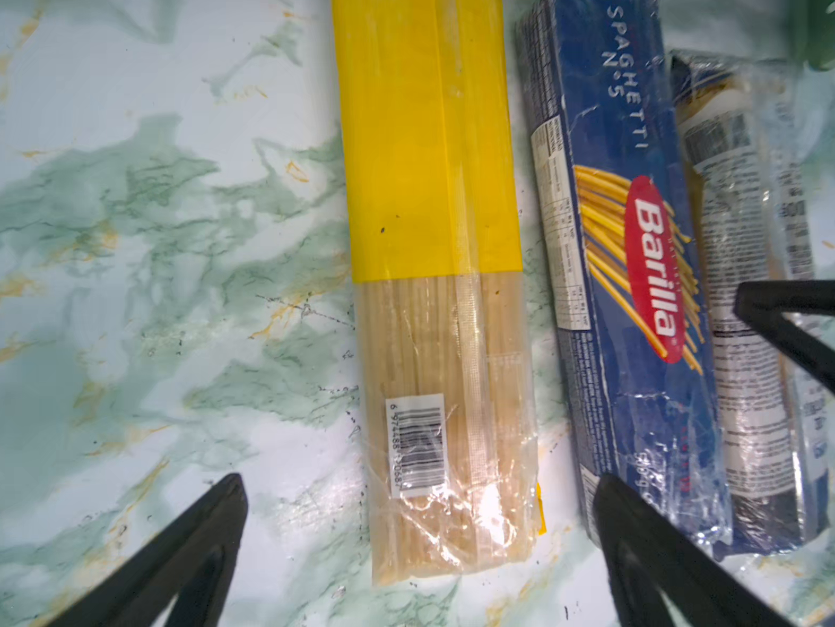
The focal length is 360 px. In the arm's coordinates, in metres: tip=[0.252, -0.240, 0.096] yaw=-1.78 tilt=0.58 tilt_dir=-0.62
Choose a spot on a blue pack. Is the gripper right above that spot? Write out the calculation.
Blue pack: pixel (620, 268)
Going straight down, the gripper lands at: (377, 425)
Error right in the image: about 0.113 m
Error up in the image: about 0.064 m
Image right, in the arm's axes = (cos(yaw), sin(yaw)) = (cos(-1.78), sin(-1.78)) = (-0.208, -0.978)
Image up, in the arm's axes = (-sin(yaw), cos(yaw)) = (0.978, -0.208)
Move = error right * image right + error up * image up = 0.113 * (-0.208, -0.978) + 0.064 * (0.978, -0.208) = (0.039, -0.124) m
New position = tip + move = (0.252, -0.240) + (0.039, -0.124) = (0.291, -0.364) m
Length of the move = sqrt(0.039^2 + (-0.124)^2) = 0.130 m
Lined up (within 0.02 m)? 0.130 >= 0.02, so no
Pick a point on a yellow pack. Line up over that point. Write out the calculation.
Yellow pack: pixel (431, 157)
Going straight down, the gripper lands at: (377, 425)
Error right in the image: about 0.022 m
Error up in the image: about 0.109 m
Image right, in the arm's axes = (cos(yaw), sin(yaw)) = (cos(-1.78), sin(-1.78)) = (-0.208, -0.978)
Image up, in the arm's axes = (-sin(yaw), cos(yaw)) = (0.978, -0.208)
Move = error right * image right + error up * image up = 0.022 * (-0.208, -0.978) + 0.109 * (0.978, -0.208) = (0.102, -0.044) m
New position = tip + move = (0.252, -0.240) + (0.102, -0.044) = (0.354, -0.284) m
Length of the move = sqrt(0.102^2 + (-0.044)^2) = 0.111 m
Lined up before moving (within 0.02 m)? 0.111 >= 0.02, so no
